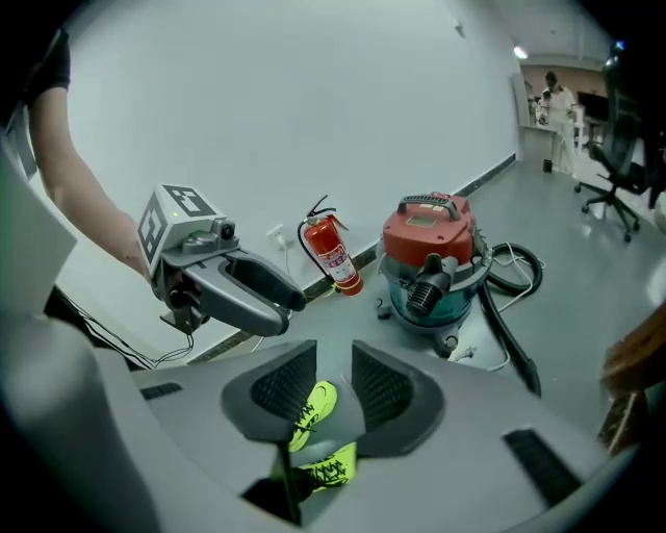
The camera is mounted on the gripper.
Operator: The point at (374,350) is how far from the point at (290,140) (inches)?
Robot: Approximately 26.3 in.
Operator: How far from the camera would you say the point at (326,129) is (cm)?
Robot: Approximately 49.3 cm.
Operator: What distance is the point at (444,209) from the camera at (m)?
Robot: Approximately 0.311 m.
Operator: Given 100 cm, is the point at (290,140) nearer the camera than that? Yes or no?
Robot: Yes.
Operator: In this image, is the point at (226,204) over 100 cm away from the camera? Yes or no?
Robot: No.
